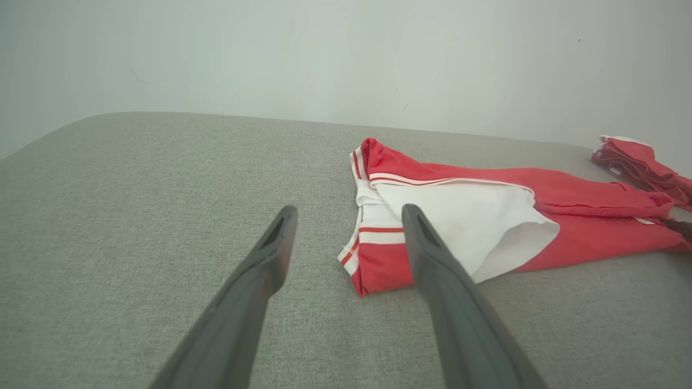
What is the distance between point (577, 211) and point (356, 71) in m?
0.49

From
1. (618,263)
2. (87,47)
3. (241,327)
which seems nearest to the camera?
(241,327)

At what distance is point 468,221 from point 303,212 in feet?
0.49

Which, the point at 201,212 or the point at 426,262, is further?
the point at 201,212

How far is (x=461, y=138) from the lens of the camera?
0.47 m

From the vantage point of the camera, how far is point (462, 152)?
0.41 metres

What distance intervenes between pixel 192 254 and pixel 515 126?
802mm

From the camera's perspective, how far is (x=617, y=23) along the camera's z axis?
1.863 feet

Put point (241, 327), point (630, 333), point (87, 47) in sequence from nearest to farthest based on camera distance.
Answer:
point (241, 327), point (630, 333), point (87, 47)

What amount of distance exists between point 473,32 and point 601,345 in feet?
2.01

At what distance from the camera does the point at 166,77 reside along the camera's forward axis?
54.4 cm

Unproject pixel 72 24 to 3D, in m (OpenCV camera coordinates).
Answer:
(-0.541, -0.357, 0.467)

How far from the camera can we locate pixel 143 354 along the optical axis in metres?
0.15

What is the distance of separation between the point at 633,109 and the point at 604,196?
2.286 feet

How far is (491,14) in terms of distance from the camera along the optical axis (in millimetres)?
540

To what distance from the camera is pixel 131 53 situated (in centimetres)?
51.1

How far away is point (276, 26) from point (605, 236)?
0.62 m

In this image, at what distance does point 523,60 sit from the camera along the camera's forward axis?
0.60 m

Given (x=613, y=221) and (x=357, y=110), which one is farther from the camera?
(x=357, y=110)

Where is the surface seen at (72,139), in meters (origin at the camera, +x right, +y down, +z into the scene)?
(-0.374, -0.090, 0.333)

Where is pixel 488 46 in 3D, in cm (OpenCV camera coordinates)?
(32.0, -36.0, 57.4)

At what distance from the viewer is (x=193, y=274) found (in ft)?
0.63

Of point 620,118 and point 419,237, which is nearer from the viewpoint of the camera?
point 419,237
